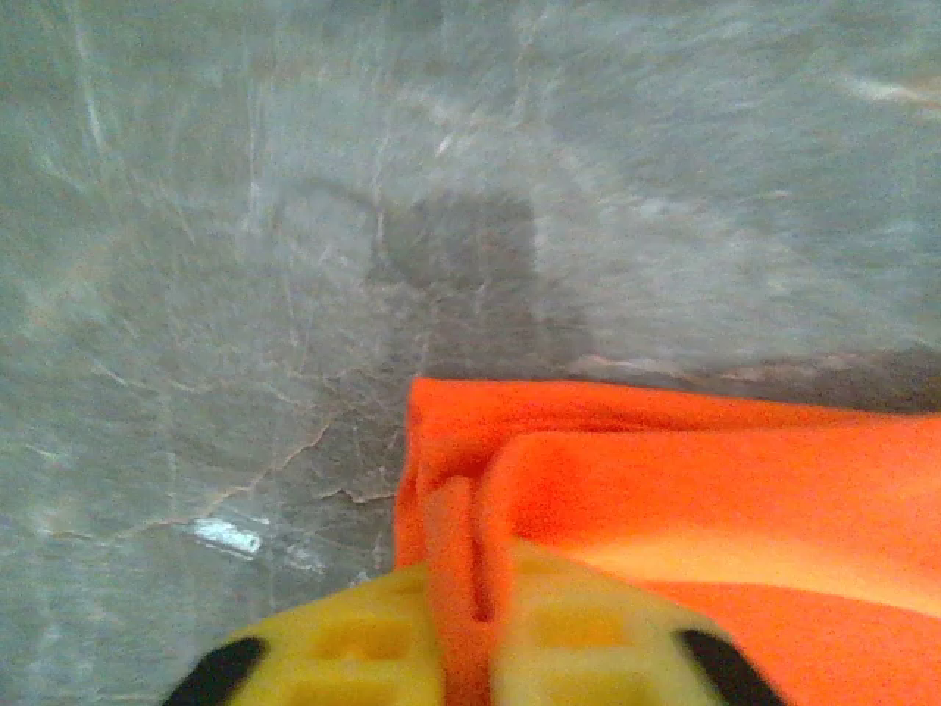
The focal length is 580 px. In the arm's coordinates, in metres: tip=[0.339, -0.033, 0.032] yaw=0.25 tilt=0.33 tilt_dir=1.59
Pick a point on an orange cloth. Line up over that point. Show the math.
Orange cloth: at (785, 521)
Where the gripper would land: (470, 568)
Error right in the image ≈ 0.050 m
Error up in the image ≈ 0.007 m
Image right, in the arm's axes = (cos(yaw), sin(yaw)) = (cos(0.25), sin(0.25)) = (0.969, 0.247)
Image up, in the arm's axes = (-sin(yaw), cos(yaw)) = (-0.247, 0.969)
Move = error right · image right + error up · image up = 0.050 · (0.969, 0.247) + 0.007 · (-0.247, 0.969) = (0.047, 0.019) m
Target = tip + move = (0.339, -0.033) + (0.047, 0.019) = (0.386, -0.014) m
Distance to move = √(0.047² + 0.019²) = 0.051 m
Lined up before the move (within 0.02 m)? 0.051 ≥ 0.02, so no
